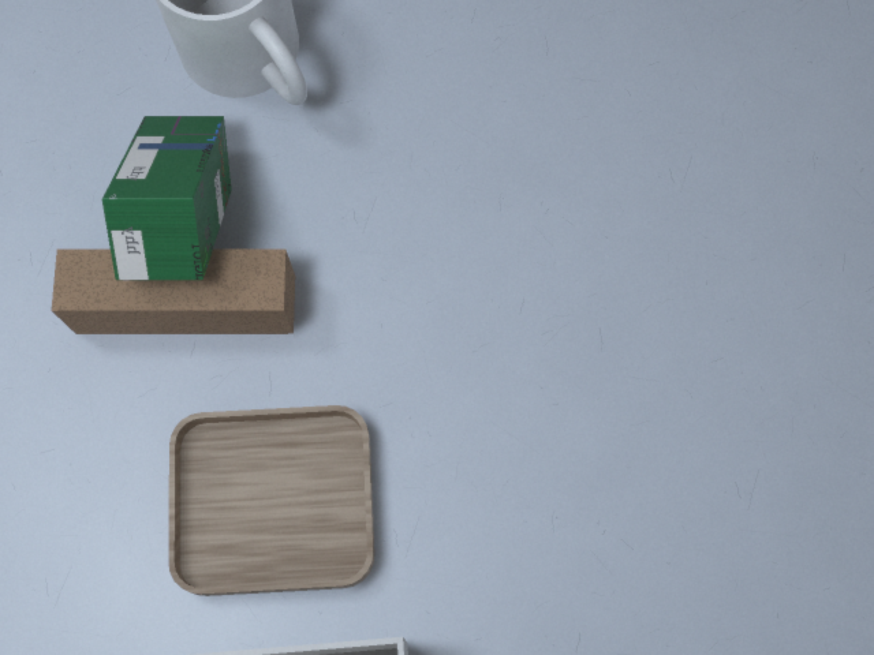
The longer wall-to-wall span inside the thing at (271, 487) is 95mm.
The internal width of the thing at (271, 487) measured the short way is 85mm.
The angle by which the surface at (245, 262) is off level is 0°.
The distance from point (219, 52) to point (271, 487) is 230mm.
